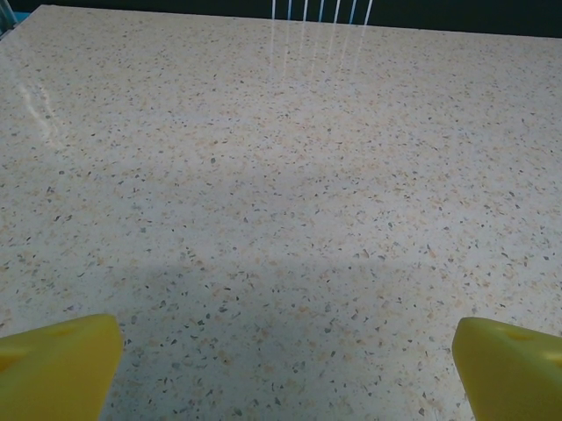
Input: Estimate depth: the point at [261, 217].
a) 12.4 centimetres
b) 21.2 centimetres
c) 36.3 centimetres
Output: b) 21.2 centimetres
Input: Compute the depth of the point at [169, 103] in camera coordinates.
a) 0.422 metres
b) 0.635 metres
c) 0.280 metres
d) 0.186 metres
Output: c) 0.280 metres
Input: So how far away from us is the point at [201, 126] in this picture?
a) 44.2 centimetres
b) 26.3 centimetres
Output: b) 26.3 centimetres
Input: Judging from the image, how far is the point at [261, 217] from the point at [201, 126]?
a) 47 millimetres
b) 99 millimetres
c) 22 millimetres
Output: b) 99 millimetres
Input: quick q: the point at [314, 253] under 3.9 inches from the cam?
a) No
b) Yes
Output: a) No
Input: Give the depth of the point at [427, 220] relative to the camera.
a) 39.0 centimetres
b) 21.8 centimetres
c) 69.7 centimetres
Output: b) 21.8 centimetres
